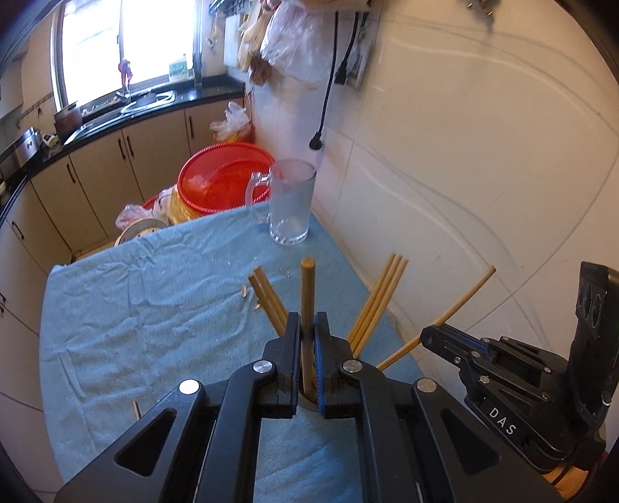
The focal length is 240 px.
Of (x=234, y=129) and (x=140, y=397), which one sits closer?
(x=140, y=397)

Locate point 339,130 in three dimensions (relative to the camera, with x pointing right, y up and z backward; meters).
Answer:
(0.078, 0.311, -0.520)

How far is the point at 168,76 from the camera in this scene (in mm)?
1103

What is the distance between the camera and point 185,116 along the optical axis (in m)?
0.98

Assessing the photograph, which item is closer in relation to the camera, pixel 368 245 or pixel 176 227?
pixel 176 227

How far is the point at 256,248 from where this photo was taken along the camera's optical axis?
0.46 meters

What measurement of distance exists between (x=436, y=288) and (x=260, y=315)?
0.33 m

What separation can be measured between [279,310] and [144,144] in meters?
1.34

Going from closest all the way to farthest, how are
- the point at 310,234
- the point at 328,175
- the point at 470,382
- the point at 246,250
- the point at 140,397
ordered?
the point at 470,382 < the point at 140,397 < the point at 246,250 < the point at 310,234 < the point at 328,175

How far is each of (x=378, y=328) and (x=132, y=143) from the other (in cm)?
140.2

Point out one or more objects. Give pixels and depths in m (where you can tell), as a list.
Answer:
- empty glass mug (290, 205)
- blue-green towel (154, 310): 0.342 m
- white wall (484, 155): 0.245 m
- red basin (221, 182): 0.823 m
- slanted chopstick (464, 296)

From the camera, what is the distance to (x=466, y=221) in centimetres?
31.4

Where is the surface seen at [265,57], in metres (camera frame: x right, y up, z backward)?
(-0.102, 0.490, -0.422)

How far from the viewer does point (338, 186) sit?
610 mm

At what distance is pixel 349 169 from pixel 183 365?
0.53 meters

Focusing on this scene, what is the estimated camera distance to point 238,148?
78.8cm

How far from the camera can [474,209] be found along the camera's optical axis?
0.29 m

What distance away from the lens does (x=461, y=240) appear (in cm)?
33.4
